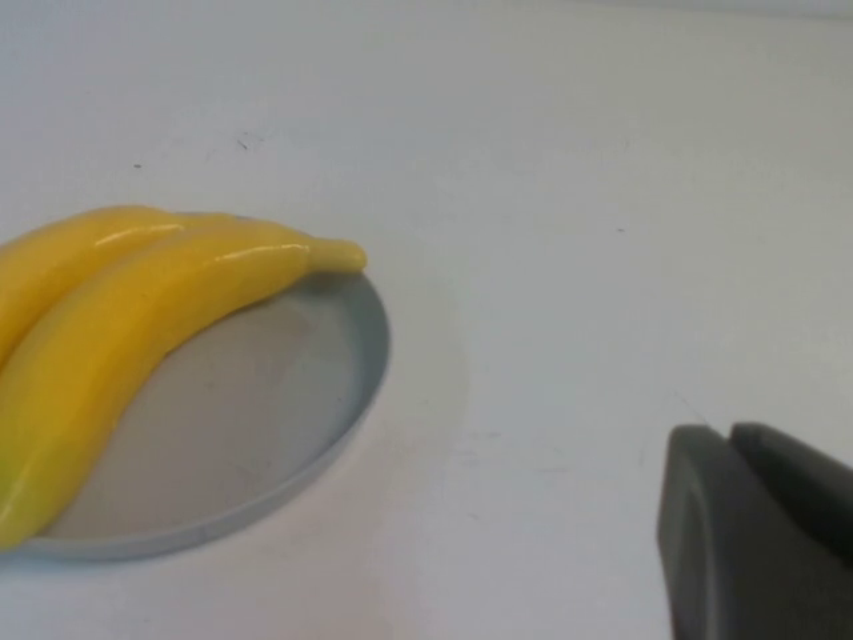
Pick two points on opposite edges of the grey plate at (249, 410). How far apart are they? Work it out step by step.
Real size ≈ 14.9 cm
Opposite edges: (65, 558), (382, 305)
Size in pixels = sqrt((382 - 65)^2 + (558 - 305)^2) = 406 px
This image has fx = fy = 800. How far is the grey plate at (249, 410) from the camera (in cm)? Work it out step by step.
Distance = focal length * real size / size in pixels = 800 * 14.9 / 406 = 29.4 cm
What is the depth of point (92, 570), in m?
0.25
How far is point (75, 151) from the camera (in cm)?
43.8
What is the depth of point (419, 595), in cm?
24.6
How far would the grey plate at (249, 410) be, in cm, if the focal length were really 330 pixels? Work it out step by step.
Distance = focal length * real size / size in pixels = 330 * 14.9 / 406 = 12.1 cm
